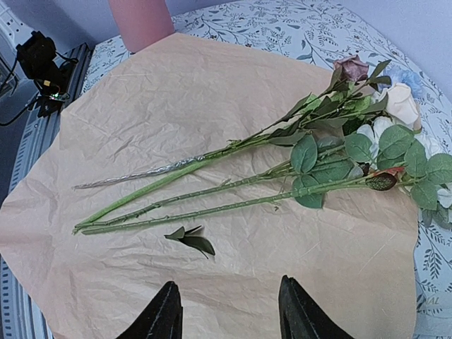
**Question:** Is the dark green leaf seen at x=424, y=193 to the left of the robot's fingers?
**Answer:** nope

**Question:** Which one, the blue bloom seen at x=407, y=77 or the paper seen at x=191, y=94, is farther from the gripper's fingertips?
**Answer:** blue bloom

**Question:** Depth from the camera, the dark green leaf seen at x=424, y=193 as reference: is the paper seen at x=191, y=94 closer or farther?
**Answer:** farther

**Question:** Taking the paper seen at x=191, y=94 as the starting point, is the dark green leaf seen at x=424, y=193 up or down in the frame?
**Answer:** down

